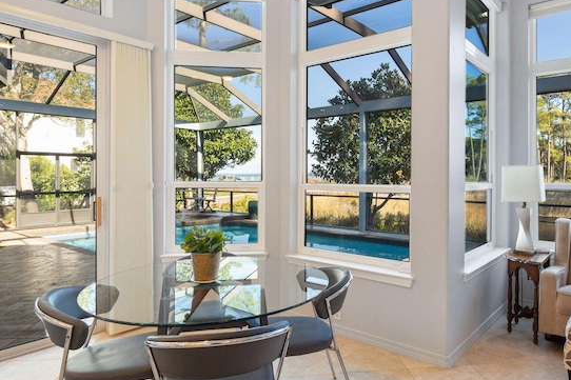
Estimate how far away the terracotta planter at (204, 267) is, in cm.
217.2
